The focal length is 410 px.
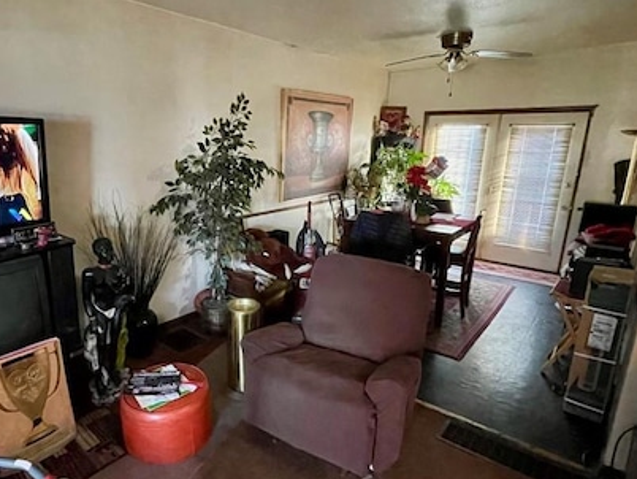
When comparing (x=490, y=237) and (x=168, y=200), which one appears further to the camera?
(x=490, y=237)

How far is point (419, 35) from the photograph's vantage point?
3778 millimetres

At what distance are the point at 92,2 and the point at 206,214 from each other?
1.55 metres

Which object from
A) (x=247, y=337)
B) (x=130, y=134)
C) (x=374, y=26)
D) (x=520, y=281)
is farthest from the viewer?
(x=520, y=281)

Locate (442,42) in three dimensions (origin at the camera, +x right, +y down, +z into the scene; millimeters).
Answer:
(924, -1544, 3395)

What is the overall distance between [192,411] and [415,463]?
1.14 m

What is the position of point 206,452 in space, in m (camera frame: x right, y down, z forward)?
(-0.58, 1.09, 2.02)

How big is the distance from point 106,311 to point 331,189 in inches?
136

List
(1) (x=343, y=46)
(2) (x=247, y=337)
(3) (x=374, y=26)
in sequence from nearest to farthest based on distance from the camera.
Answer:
(2) (x=247, y=337)
(3) (x=374, y=26)
(1) (x=343, y=46)

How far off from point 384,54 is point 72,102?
3.43 m

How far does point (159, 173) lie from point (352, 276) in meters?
1.73

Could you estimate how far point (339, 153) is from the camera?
17.1 ft

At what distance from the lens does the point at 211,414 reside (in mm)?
2224

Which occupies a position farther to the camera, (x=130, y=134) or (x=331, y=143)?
(x=331, y=143)

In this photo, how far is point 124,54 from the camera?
102 inches

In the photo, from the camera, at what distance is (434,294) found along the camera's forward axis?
407 centimetres

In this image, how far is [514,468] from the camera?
7.23 feet

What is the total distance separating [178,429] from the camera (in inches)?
74.3

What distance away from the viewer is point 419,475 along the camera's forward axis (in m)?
2.09

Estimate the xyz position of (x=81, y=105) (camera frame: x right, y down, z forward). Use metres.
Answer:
(-1.54, -0.87, 2.42)

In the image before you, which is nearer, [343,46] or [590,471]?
[590,471]

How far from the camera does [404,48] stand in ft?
14.3

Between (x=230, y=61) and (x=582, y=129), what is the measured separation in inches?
152
